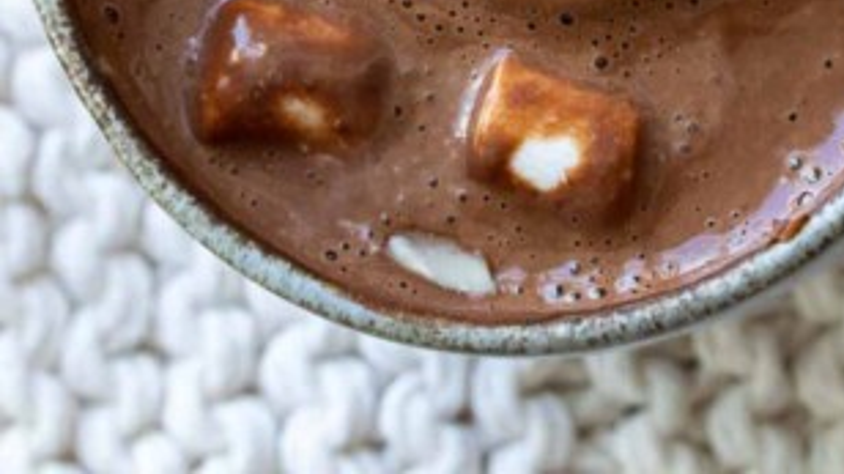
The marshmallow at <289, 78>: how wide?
17 mm
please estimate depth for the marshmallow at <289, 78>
339 mm
